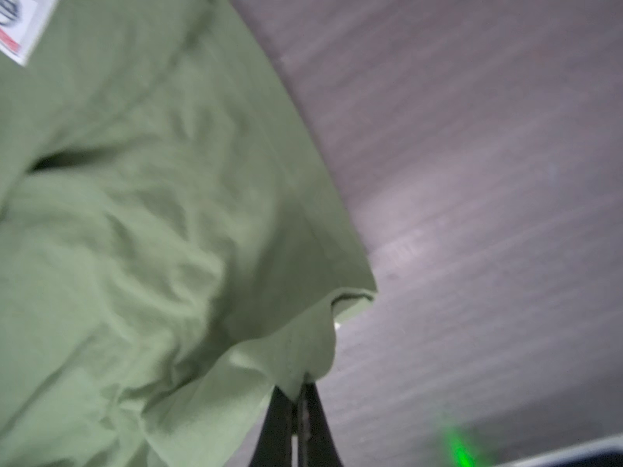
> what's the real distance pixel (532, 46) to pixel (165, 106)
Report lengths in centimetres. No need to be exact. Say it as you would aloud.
Eighteen centimetres
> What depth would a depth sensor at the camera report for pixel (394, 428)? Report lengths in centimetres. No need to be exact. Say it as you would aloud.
Nineteen centimetres
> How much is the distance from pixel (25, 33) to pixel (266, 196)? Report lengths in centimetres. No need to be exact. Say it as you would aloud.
Fourteen centimetres
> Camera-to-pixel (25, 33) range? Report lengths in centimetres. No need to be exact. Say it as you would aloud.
Thirteen centimetres
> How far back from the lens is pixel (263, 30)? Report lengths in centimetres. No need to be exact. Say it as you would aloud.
Twelve centimetres
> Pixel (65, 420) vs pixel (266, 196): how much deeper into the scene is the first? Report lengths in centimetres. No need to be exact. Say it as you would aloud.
Six centimetres
